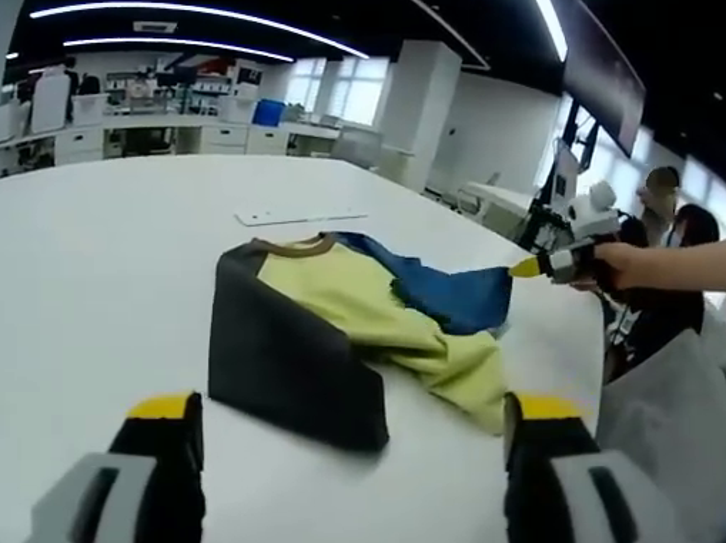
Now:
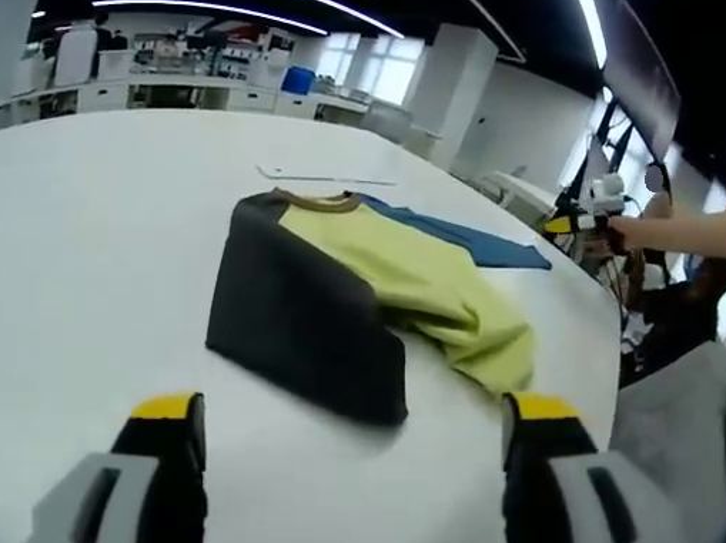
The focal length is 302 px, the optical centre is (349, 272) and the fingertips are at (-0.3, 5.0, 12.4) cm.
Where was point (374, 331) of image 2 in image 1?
[351, 367]
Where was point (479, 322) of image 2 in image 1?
[448, 349]
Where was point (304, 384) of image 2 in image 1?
[293, 419]
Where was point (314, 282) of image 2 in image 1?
[294, 330]
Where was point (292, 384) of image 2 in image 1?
[283, 420]
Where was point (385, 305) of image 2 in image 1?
[359, 344]
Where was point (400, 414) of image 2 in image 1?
[382, 439]
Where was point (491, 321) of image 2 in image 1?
[457, 347]
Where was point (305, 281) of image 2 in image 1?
[287, 329]
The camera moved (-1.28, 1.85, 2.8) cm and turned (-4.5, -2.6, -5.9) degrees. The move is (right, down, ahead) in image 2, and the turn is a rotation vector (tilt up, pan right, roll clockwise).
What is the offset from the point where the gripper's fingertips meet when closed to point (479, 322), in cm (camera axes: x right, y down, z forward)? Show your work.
Same point in image 1: (448, 349)
Lens distortion: too large to triangulate
Depth by eye ≈ 22.7 cm
Right of the camera ≈ 10.6 cm
Down from the camera ≈ 4.1 cm
Offset = (right, down, depth) - fingertips = (10.6, 4.1, 22.7) - (-0.3, 5.0, 12.4) = (10.9, -0.9, 10.3) cm
Between the fingers? no
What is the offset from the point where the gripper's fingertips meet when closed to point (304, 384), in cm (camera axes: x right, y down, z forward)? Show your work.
Same point in image 1: (293, 419)
Lens distortion: too large to triangulate
Depth by eye ≈ 17.9 cm
Right of the camera ≈ -2.9 cm
Down from the camera ≈ 7.0 cm
Offset = (right, down, depth) - fingertips = (-2.9, 7.0, 17.9) - (-0.3, 5.0, 12.4) = (-2.6, 2.0, 5.5) cm
Between the fingers? no
